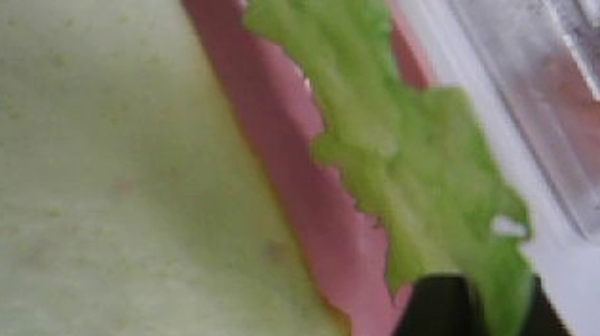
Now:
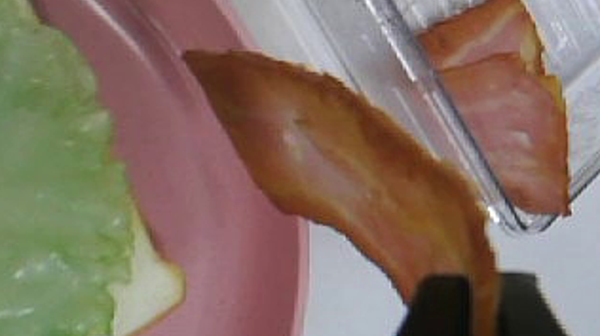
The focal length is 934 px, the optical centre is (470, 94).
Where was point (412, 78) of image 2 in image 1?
[598, 97]
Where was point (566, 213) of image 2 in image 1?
out of view
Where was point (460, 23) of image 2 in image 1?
out of view
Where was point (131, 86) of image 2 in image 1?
[279, 104]
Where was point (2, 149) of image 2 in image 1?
[153, 177]
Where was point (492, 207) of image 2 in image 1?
out of view
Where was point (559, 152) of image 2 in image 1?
out of view
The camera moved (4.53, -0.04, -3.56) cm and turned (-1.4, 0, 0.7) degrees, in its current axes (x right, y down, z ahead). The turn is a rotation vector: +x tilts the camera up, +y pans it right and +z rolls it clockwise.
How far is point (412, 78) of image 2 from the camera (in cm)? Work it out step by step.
Match in image 1: (598, 97)
Lens distortion: small
With the camera's turn undone = (598, 97) rotated by (1.4, 0, -0.7) degrees = (598, 73)
Shift in x = 598 - 412 = 186 px
Pixels from centre = 598 - 470 = 128 px
Depth = (focal length * move right - pixels from centre * move ahead) / shift = (934 * 4.53 - 128 * (-3.56)) / 186 = (4231.02 - (-455.68)) / 186 = 4686.7 / 186 = 25.2 cm
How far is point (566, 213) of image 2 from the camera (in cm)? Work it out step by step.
Match in image 1: out of view, so can't triangulate
Depth by eye ≈ 24.8 cm
